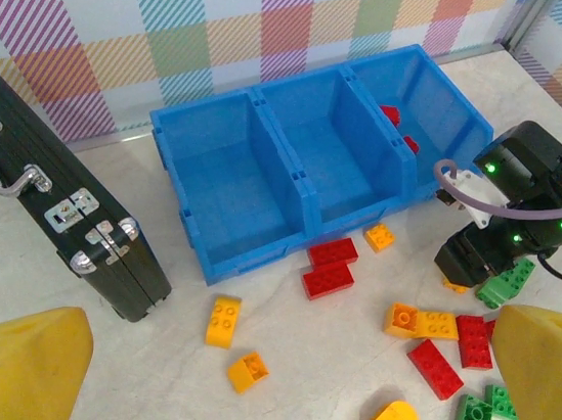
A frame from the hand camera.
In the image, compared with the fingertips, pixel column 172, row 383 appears lower.
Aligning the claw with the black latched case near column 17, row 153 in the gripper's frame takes 26.1 centimeters to the left and 7.7 centimeters down.
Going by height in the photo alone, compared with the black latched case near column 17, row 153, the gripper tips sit lower.
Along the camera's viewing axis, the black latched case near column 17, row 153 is 38.4 centimeters out.
